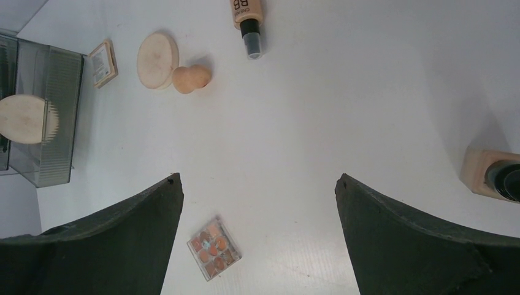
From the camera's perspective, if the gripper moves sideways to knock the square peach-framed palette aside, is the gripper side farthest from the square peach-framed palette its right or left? Right
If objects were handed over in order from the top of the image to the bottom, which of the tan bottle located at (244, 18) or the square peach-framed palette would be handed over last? The square peach-framed palette
